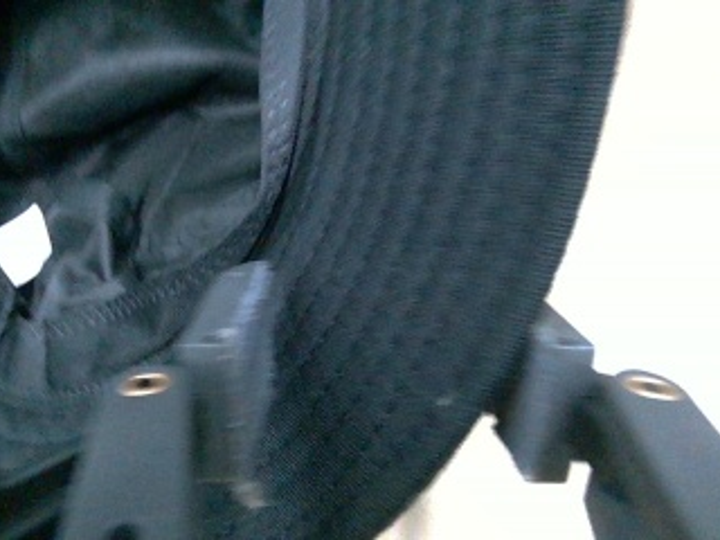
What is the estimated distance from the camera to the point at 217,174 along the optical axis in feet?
0.68

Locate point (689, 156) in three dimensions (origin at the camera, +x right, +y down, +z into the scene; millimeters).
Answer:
(112, -39, 174)

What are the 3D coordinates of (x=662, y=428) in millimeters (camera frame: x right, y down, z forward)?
(38, 20, 64)

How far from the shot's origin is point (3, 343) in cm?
20.3

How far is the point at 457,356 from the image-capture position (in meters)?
0.09

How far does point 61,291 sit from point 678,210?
0.24 meters

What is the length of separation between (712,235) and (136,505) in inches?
7.01

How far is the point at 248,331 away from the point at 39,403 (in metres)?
0.16

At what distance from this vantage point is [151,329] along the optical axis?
0.19 m

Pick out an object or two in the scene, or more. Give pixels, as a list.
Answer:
- black fabric hat (430, 226)

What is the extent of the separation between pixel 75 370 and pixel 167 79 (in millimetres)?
127

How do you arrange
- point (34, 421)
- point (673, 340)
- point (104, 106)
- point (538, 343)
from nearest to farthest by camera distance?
point (538, 343) < point (673, 340) < point (34, 421) < point (104, 106)

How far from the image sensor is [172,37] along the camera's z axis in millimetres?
200

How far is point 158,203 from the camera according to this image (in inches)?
8.37

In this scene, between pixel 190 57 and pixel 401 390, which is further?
pixel 190 57

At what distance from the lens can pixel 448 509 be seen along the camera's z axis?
14.2 cm

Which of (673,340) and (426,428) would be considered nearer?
(426,428)

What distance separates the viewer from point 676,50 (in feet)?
0.63
